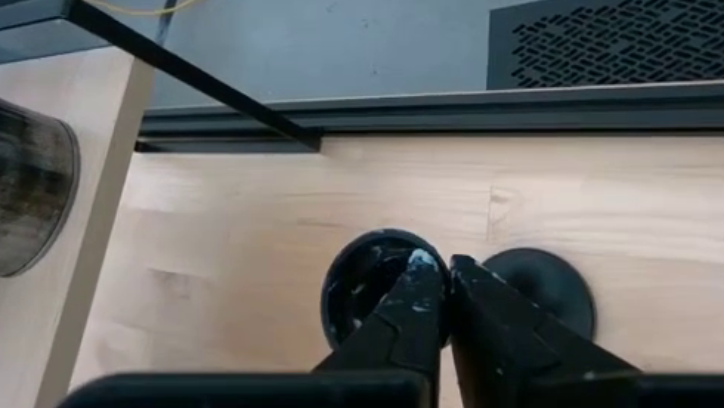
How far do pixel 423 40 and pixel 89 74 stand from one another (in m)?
1.247

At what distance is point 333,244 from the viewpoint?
1.038 ft

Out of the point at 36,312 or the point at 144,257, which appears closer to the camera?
the point at 36,312

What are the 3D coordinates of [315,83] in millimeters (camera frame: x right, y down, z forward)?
(-145, -384, 1519)

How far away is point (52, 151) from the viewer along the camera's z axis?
0.685ft

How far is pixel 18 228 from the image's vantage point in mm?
198

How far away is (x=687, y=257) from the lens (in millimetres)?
217

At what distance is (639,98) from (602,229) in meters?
0.069

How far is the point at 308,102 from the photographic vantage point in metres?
0.333

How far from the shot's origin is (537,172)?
261mm

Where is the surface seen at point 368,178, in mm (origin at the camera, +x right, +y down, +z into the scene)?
(5, -17, 315)

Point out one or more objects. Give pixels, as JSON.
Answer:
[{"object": "cup", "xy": [356, 283]}]

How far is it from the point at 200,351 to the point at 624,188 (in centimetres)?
29.7

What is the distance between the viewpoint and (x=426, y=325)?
0.070 meters

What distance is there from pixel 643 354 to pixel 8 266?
0.286 meters

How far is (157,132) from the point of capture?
1.335 feet

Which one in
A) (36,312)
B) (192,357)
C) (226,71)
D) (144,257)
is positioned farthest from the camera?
(226,71)

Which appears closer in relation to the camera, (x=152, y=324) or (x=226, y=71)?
(x=152, y=324)
